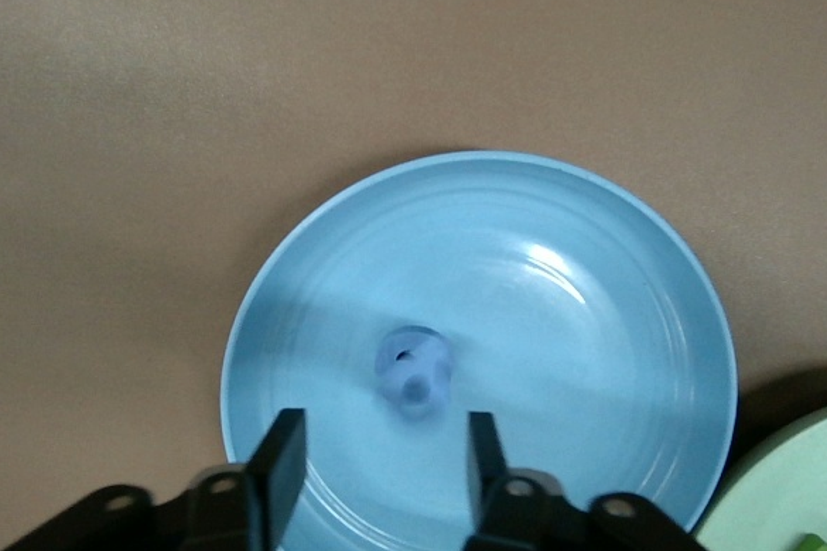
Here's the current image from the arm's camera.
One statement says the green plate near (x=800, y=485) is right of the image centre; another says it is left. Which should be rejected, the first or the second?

the second

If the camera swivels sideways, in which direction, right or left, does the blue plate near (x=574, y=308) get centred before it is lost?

right

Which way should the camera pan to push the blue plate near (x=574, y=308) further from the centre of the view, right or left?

left

